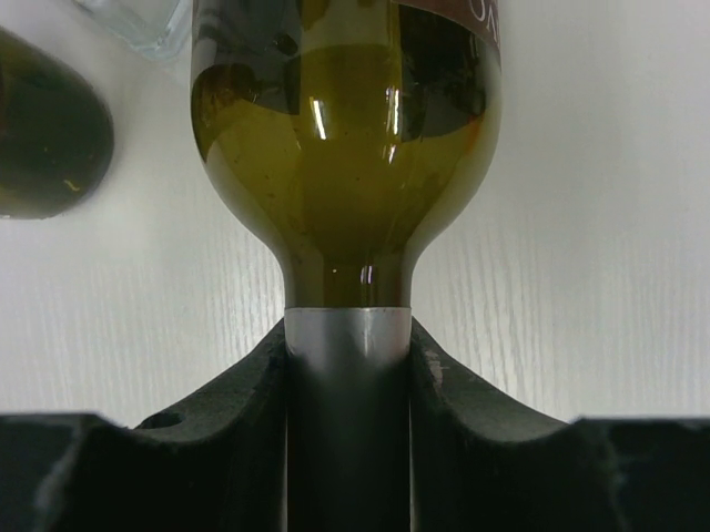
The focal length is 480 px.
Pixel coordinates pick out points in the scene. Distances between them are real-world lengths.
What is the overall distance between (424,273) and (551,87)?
100mm

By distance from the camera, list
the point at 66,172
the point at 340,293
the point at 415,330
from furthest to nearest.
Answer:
the point at 66,172, the point at 415,330, the point at 340,293

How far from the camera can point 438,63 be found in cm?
9.0

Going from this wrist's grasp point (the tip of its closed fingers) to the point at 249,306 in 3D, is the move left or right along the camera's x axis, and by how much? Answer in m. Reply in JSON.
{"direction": "left", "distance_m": 0.048}

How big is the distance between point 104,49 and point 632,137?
24.4cm

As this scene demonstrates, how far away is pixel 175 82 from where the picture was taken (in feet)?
0.72

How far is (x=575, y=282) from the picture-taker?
21.6cm

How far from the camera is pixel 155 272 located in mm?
226

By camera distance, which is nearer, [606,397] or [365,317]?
[365,317]

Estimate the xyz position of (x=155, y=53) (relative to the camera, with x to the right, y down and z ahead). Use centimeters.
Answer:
(-9.0, -9.6, 21.5)

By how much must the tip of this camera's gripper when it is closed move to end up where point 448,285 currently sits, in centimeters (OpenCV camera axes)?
(4.4, -1.0, 7.0)

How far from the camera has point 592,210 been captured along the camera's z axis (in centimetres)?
21.4

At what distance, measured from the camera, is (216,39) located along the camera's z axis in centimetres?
9.1

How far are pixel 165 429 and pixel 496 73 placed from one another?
0.09m

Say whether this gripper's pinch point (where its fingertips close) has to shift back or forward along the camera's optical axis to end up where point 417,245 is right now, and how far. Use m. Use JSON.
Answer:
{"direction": "back", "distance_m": 0.048}

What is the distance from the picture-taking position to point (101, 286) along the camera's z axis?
22.8 cm

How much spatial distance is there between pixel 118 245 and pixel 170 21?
4.06 inches

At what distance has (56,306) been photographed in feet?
0.75

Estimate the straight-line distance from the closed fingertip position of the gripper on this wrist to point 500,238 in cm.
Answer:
10.1

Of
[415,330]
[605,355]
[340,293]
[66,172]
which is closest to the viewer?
[340,293]

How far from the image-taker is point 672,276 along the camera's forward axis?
21.4 cm

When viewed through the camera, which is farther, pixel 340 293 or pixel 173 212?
pixel 173 212

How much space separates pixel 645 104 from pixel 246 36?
195 mm

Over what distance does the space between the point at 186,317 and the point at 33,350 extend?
0.08 metres

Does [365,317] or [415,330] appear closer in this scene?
[365,317]

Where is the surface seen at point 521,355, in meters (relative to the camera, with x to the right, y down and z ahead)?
(0.077, 0.041, 0.219)

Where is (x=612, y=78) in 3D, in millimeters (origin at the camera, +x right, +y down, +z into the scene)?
(114, -83, 210)
